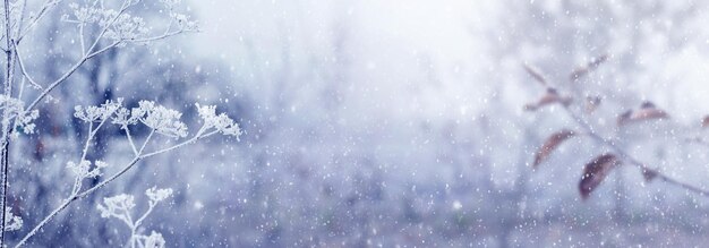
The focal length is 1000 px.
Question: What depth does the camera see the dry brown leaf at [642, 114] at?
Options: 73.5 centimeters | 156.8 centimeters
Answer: 73.5 centimeters

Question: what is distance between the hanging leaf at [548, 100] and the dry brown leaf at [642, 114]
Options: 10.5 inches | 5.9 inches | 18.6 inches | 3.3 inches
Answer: 3.3 inches

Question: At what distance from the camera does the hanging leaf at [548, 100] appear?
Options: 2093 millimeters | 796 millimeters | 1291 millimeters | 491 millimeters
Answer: 796 millimeters

